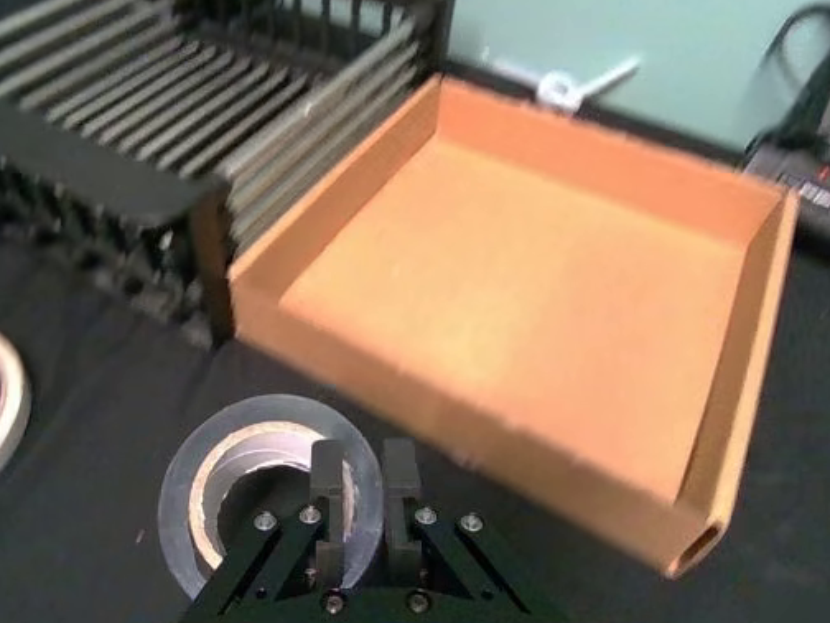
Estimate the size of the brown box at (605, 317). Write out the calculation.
True size ≈ 20.2 cm
Edges: (333, 171), (757, 399)
Size in the image = √((757 − 333)² + (399 − 171)²) = 481 px
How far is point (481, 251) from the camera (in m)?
0.342
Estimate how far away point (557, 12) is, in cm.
43.3
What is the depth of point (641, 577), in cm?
22.4
